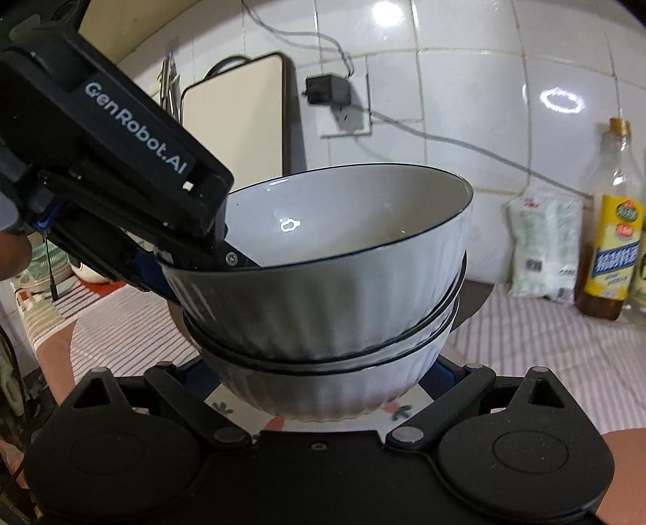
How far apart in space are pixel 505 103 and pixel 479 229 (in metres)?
0.184

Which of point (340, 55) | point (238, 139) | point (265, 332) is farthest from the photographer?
point (238, 139)

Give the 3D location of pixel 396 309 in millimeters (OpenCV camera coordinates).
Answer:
(20, 8, 75)

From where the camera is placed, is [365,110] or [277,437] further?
[365,110]

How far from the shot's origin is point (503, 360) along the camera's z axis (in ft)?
0.785

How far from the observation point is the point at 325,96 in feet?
1.096

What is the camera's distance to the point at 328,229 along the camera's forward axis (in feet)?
0.518

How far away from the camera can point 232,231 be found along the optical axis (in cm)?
14.3

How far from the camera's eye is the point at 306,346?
0.076m

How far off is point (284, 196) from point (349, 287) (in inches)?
4.00

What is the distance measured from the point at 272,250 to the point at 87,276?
1.759 ft

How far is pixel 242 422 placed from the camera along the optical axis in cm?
18.6

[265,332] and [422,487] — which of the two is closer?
[422,487]

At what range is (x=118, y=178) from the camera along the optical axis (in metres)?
0.060

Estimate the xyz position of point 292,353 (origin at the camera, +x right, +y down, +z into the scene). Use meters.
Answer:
(-0.007, 0.020, 0.079)

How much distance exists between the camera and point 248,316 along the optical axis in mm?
72

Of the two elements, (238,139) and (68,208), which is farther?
(238,139)

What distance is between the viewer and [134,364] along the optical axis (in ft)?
0.885

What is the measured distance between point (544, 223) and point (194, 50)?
709 millimetres

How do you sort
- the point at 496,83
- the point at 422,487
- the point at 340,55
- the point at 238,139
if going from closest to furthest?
1. the point at 422,487
2. the point at 496,83
3. the point at 340,55
4. the point at 238,139

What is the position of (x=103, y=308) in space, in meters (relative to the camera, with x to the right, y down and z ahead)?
(-0.346, 0.048, 0.390)

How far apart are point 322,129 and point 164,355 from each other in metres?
0.384

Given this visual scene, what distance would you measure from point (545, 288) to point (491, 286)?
0.280 ft
